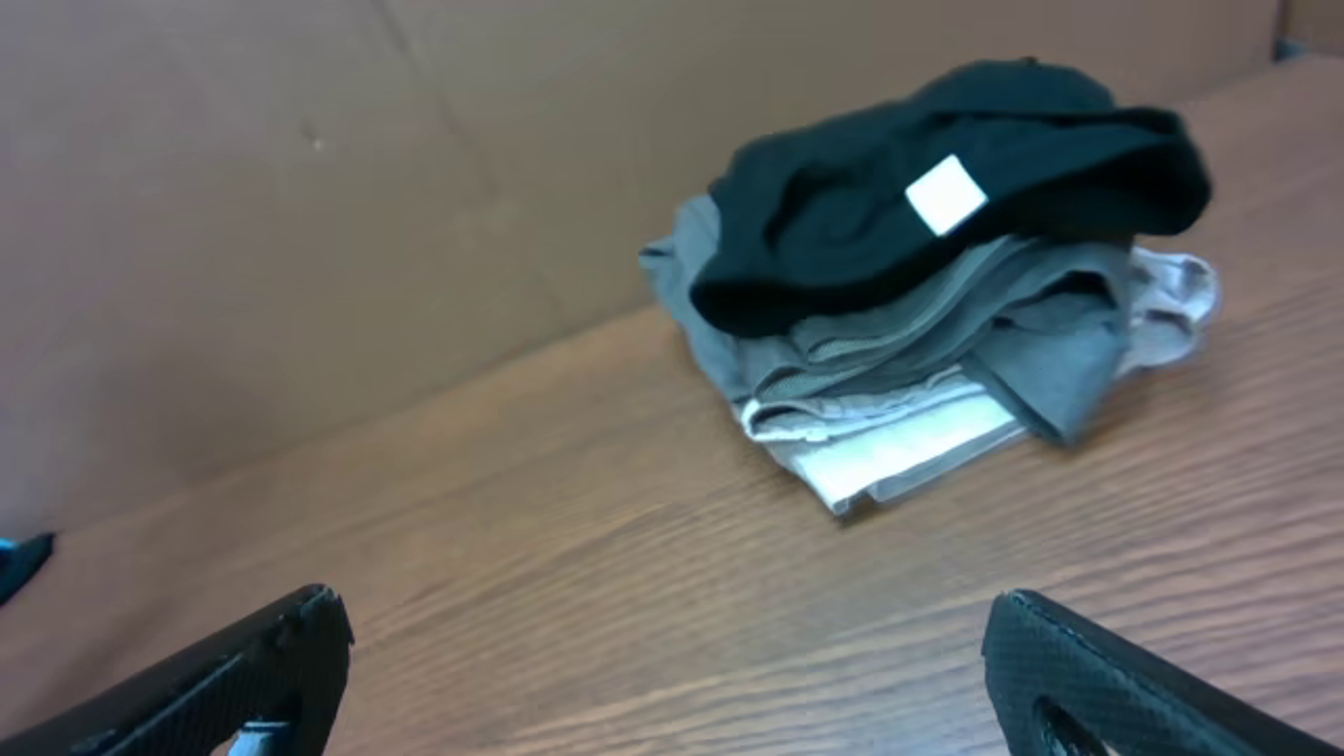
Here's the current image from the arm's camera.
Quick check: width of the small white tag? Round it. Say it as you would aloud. three centimetres
